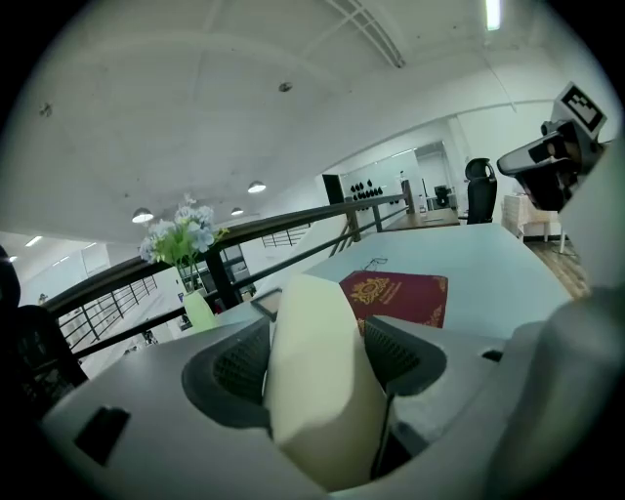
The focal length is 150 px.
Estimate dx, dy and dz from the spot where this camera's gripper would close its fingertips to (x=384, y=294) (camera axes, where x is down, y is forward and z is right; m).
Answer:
(0.031, 0.138, 0.121)

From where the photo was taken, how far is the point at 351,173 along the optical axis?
15.104 feet

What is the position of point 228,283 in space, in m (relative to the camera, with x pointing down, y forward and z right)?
(0.142, 0.531, -0.343)

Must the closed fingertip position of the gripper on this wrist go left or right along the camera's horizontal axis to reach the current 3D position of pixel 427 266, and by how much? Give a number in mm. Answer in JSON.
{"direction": "right", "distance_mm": 329}

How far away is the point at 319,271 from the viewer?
1.930 ft

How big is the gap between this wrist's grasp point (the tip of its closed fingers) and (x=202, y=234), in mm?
285

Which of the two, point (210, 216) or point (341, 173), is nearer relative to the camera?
point (210, 216)

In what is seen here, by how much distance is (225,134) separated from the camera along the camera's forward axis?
93.39 inches

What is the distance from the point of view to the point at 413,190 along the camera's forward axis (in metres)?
3.69

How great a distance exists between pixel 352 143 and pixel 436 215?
229.0 centimetres

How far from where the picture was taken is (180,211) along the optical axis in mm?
229

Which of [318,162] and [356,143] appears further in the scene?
[318,162]

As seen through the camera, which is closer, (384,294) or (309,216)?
(384,294)

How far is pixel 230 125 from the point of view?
7.316 ft

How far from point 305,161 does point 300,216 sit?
10.854ft

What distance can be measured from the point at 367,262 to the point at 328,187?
13.995ft

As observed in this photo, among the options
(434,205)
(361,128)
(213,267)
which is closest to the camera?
(213,267)

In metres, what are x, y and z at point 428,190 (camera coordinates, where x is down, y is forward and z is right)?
(-2.473, 5.181, 4.916)

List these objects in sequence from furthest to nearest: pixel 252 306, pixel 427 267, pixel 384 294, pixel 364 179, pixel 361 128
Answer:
pixel 364 179 → pixel 361 128 → pixel 252 306 → pixel 427 267 → pixel 384 294

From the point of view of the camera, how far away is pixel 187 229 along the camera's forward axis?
23.1 cm

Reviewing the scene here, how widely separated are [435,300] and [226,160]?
449.8 centimetres

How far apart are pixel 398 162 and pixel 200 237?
5030mm

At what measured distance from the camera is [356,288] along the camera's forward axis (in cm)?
29.7

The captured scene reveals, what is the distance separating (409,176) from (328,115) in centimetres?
280.5

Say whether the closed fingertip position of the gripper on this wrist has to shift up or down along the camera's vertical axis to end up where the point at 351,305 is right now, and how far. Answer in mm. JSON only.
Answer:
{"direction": "down", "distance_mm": 49}

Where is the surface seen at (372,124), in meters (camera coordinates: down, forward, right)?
(-2.298, 2.149, 1.085)

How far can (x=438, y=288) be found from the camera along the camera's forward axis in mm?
203
